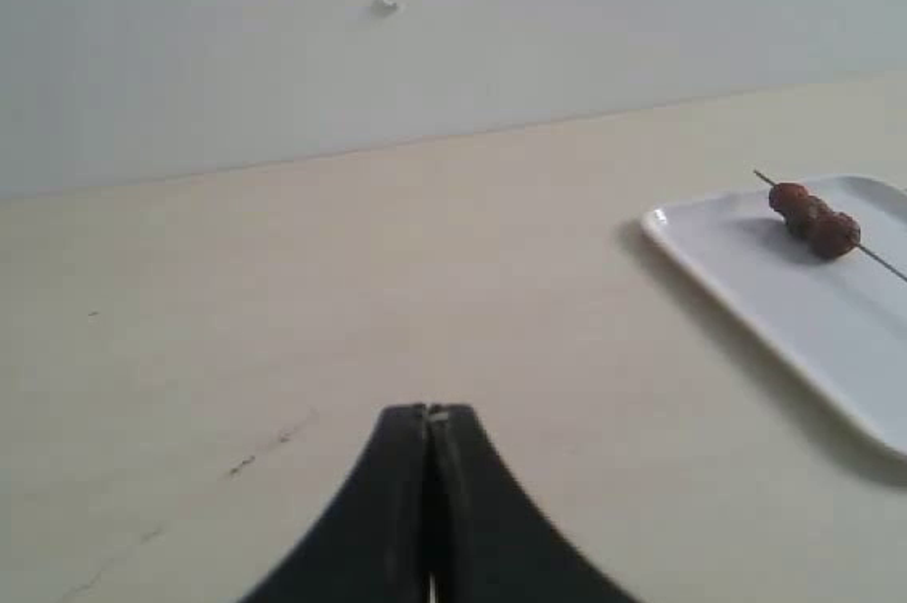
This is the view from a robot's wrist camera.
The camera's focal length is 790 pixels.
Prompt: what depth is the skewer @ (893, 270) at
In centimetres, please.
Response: 47.1

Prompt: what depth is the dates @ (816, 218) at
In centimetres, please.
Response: 51.6

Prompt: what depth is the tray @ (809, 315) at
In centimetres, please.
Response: 44.4

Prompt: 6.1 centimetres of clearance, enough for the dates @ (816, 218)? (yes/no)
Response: yes

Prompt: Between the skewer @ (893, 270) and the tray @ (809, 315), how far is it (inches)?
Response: 2.8

